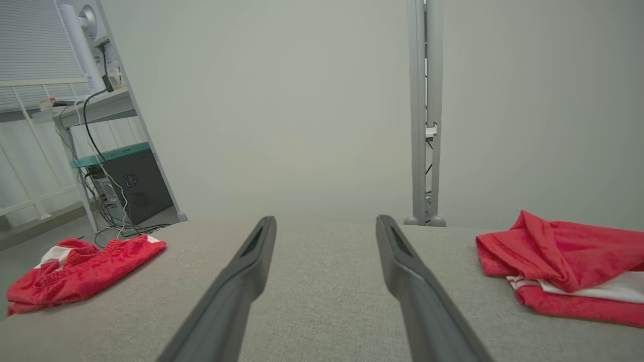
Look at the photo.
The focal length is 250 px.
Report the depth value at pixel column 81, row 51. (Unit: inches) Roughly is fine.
38 inches

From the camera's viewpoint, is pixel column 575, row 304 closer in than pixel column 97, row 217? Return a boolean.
true

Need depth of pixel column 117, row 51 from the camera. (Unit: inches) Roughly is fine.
35 inches

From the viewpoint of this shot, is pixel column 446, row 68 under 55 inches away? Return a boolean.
true

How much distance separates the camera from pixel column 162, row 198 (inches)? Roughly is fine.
67 inches

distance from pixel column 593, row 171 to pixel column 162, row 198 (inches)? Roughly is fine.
81 inches

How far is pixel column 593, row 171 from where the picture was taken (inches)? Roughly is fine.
21 inches

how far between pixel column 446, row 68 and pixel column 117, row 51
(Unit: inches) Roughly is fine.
43 inches

